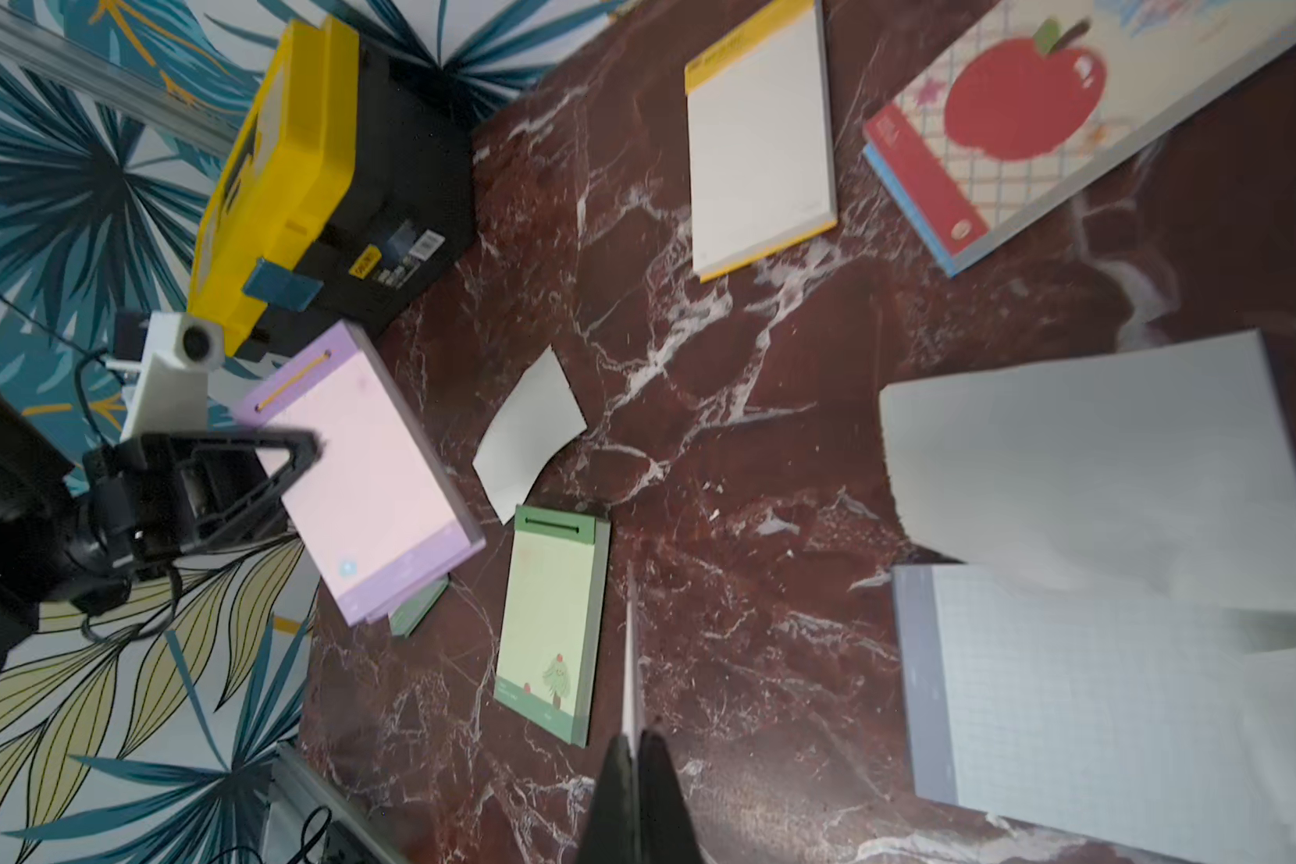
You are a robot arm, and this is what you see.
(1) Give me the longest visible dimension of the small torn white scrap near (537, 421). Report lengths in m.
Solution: 0.120
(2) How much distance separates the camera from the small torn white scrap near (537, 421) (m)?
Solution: 0.443
